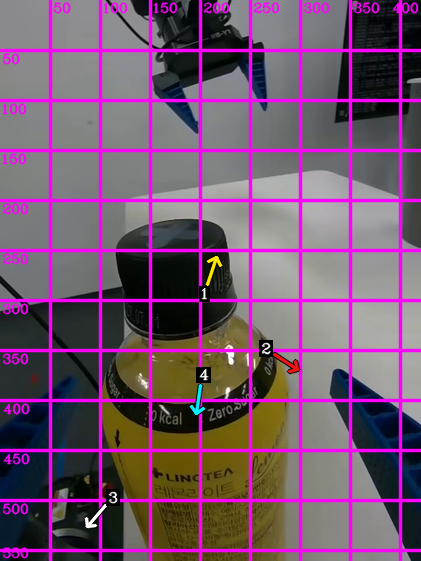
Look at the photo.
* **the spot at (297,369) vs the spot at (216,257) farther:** spot at (297,369)
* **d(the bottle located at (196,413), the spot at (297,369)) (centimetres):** 25.5
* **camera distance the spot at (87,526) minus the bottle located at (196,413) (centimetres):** 62.1
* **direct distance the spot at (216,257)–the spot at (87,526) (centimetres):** 84.8
